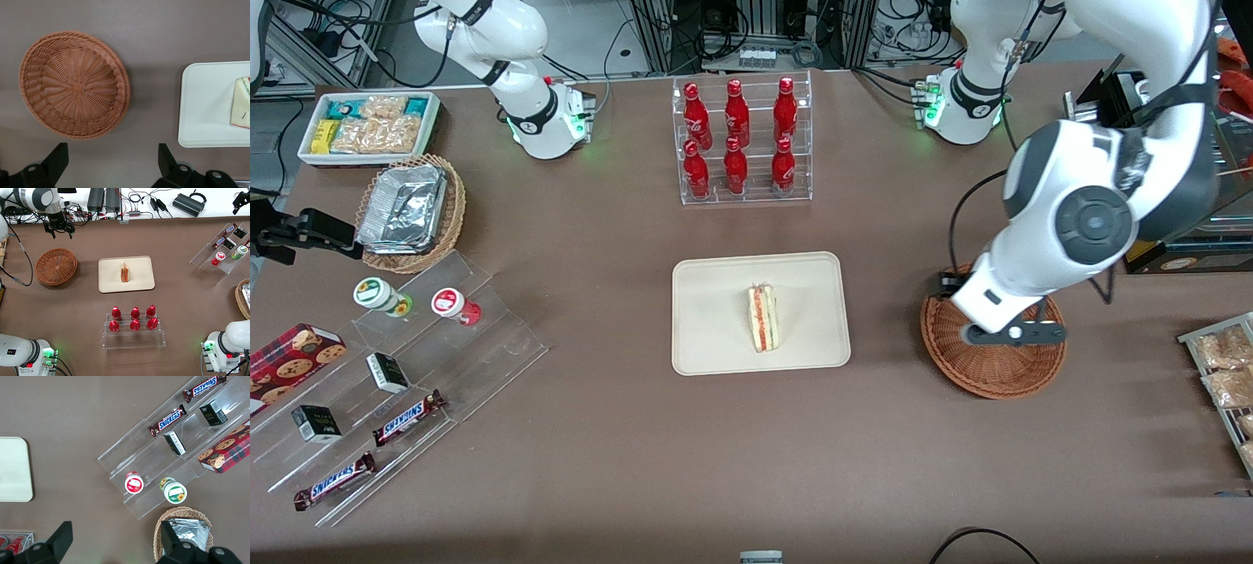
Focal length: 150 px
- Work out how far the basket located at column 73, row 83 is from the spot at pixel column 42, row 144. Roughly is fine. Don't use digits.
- twenty-six centimetres
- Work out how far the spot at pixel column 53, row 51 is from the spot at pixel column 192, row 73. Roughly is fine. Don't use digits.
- thirty-eight centimetres
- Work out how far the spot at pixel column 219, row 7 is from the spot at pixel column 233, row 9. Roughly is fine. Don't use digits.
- three centimetres
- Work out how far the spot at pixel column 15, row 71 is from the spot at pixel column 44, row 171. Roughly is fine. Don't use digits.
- forty-five centimetres
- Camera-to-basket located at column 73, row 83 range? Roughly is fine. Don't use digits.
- forty-four centimetres
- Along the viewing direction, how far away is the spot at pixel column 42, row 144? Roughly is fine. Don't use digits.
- fifty-three centimetres
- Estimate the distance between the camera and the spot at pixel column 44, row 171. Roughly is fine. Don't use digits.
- eleven centimetres
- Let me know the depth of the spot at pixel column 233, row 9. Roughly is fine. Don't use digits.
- thirty-seven centimetres
